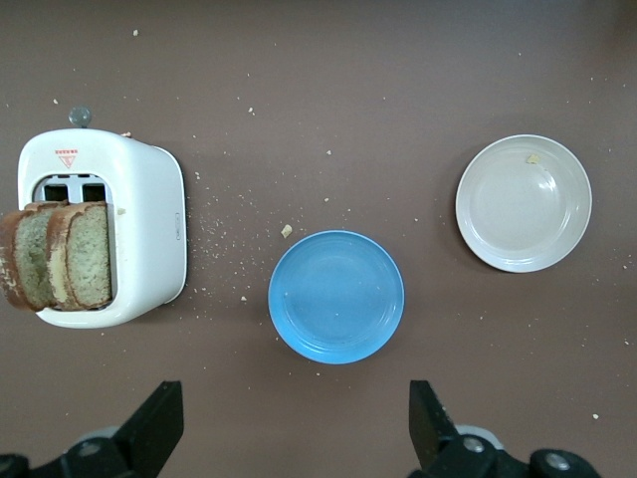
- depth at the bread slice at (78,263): 15 inches
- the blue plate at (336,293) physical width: 8 inches
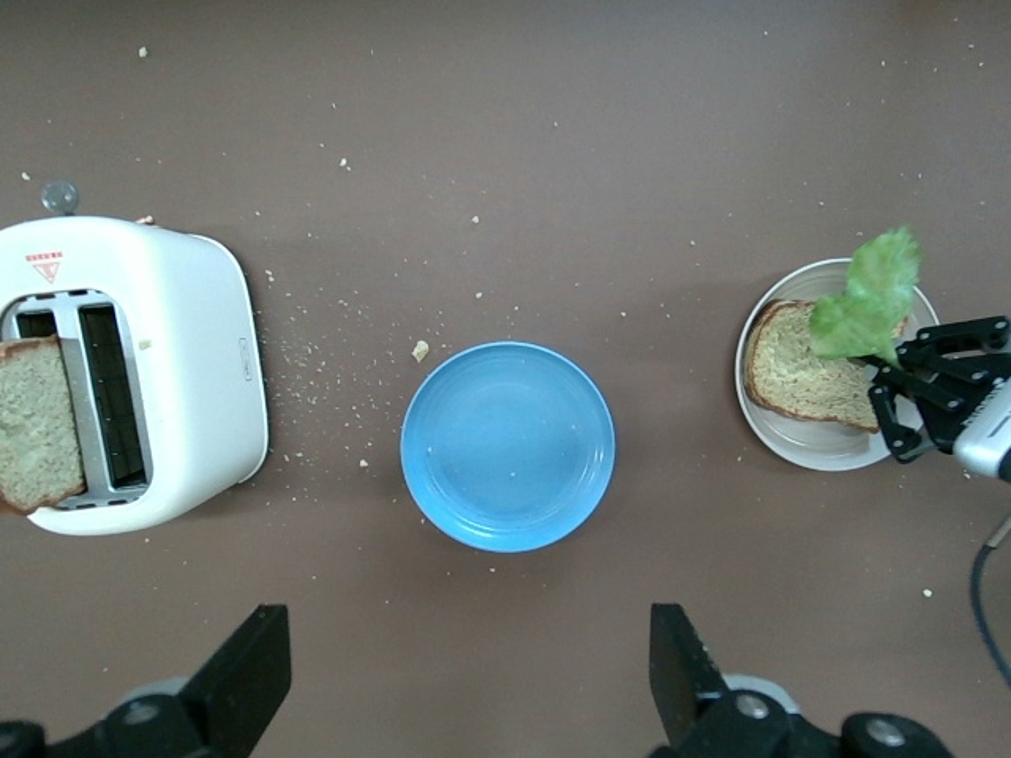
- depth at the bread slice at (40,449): 15 inches
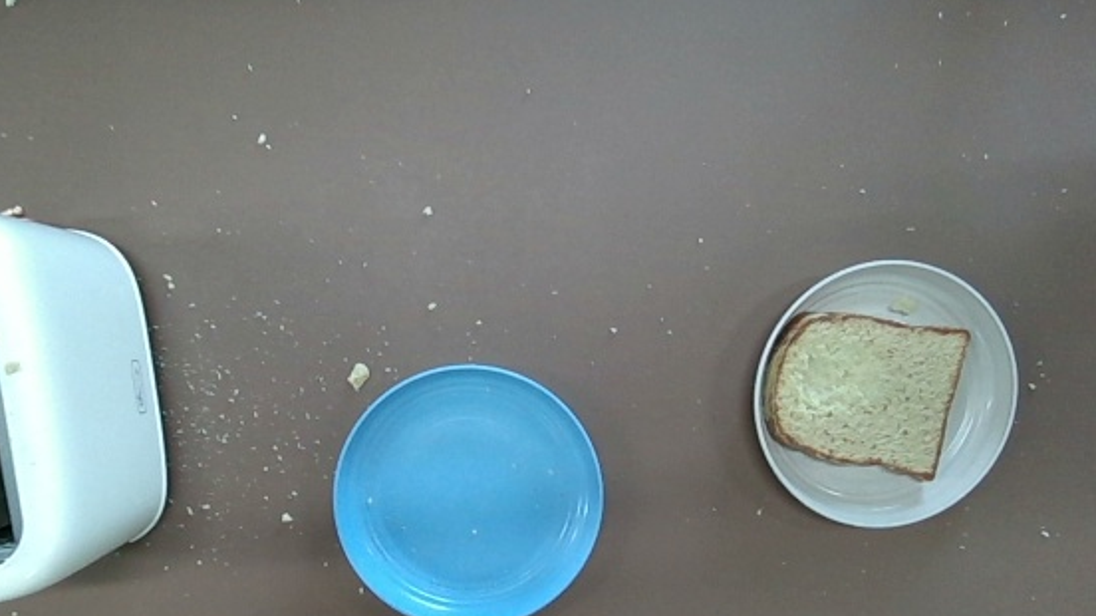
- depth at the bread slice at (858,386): 22 inches
